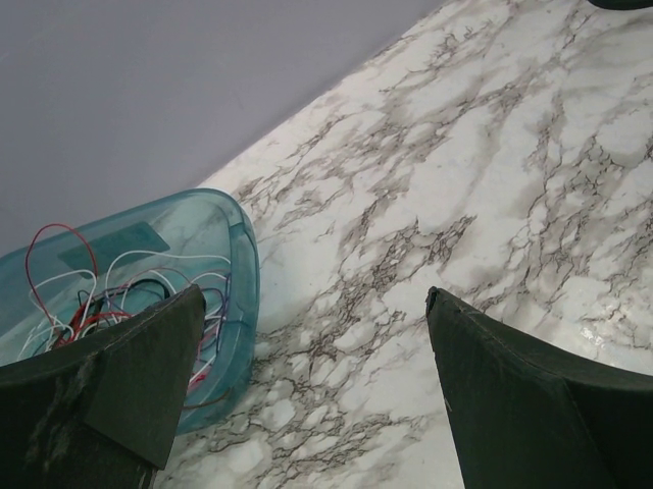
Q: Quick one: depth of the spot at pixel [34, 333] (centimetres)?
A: 49.5 cm
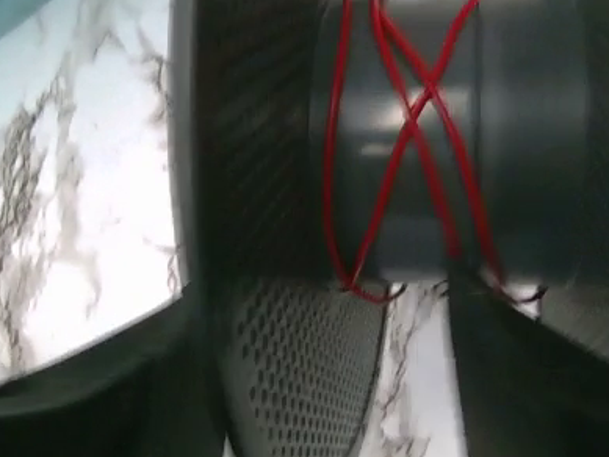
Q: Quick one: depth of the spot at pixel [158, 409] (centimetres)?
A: 9.3 cm
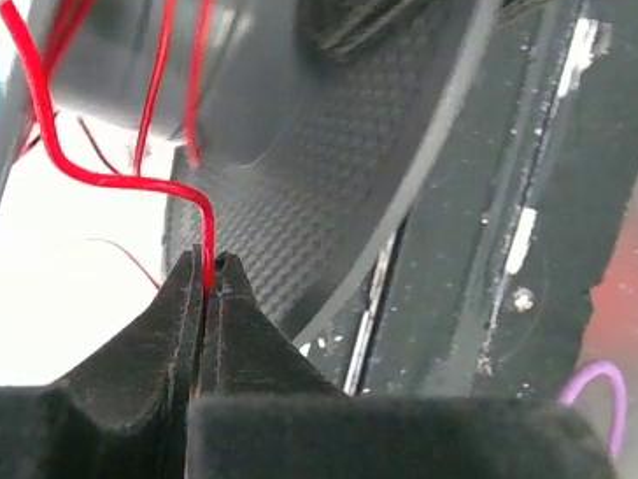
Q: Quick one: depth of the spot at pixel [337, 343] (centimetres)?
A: 37.0 cm
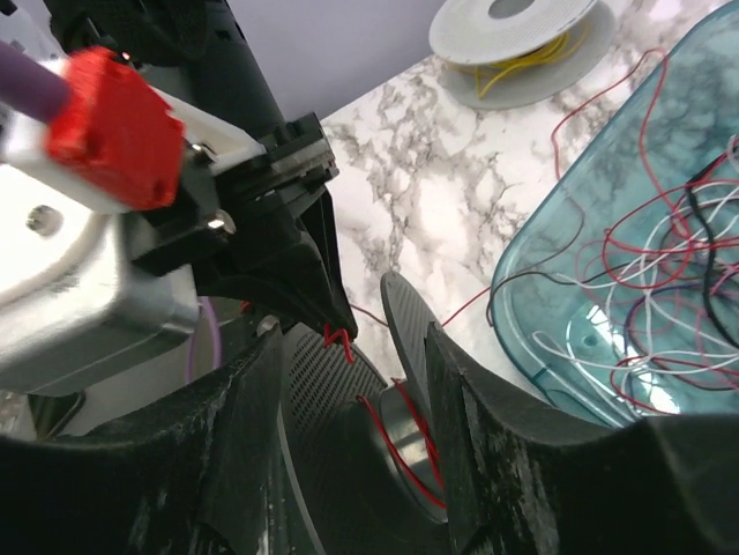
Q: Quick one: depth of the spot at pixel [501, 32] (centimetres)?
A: 48.7 cm
